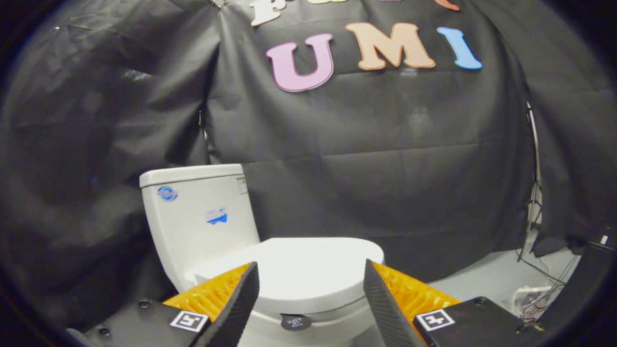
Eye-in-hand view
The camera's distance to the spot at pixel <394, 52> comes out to 719 millimeters.
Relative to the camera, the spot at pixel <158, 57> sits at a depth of 651 millimeters.
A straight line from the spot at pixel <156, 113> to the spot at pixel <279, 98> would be 521 millimeters long.
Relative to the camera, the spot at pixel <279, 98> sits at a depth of 884 millimeters.
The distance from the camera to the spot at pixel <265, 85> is 896 millimeters.
